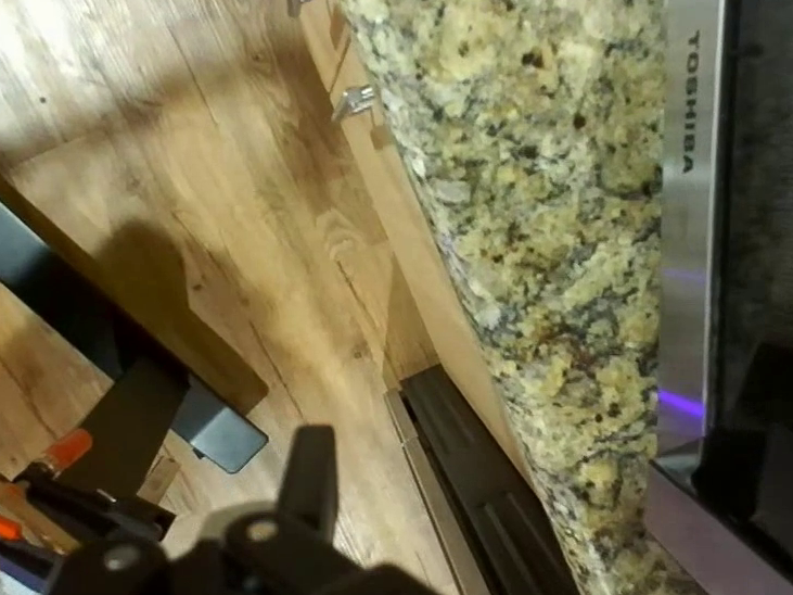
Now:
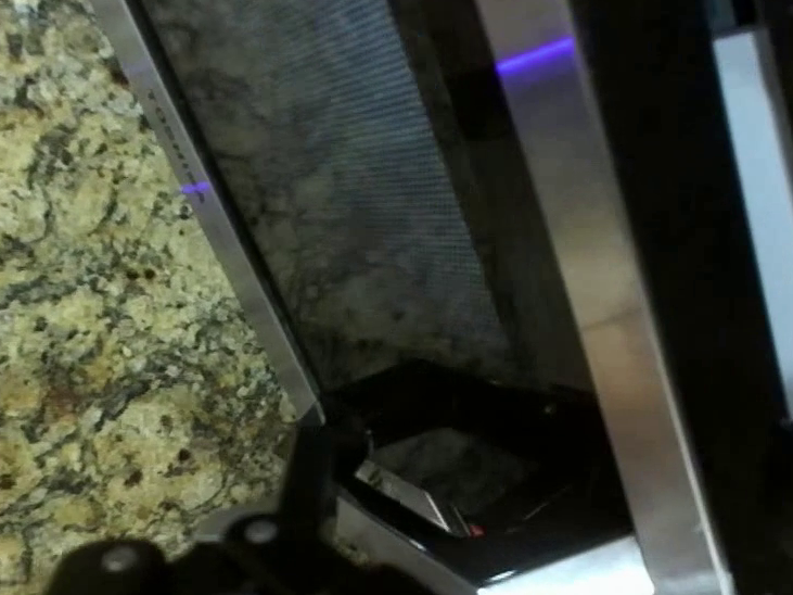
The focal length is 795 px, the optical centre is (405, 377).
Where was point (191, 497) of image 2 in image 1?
hidden
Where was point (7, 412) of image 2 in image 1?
[626, 342]
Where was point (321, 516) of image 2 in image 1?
on the gripper
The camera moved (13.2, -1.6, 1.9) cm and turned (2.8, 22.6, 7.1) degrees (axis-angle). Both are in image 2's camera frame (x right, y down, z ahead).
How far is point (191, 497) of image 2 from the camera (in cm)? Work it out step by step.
Match in image 1: hidden, so can't triangulate
Estimated depth ≈ 41.2 cm
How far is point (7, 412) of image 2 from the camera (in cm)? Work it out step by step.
Match in image 1: (626, 342)
Lens distortion: small
Without the rotation = (626, 342) rotated by (-2.8, -22.6, -7.1) degrees = (304, 375)
Parallax in x = 304 - 7 = 297 px
Pixels from centre = 304 - 405 = -101 px
Depth = (focal length · move right - pixels from centre · move ahead) / parallax = (795 · 13.2 - (-101) · 1.9) / 297 = (10494 - (-191.9)) / 297 = 10685.9 / 297 = 36.0 cm
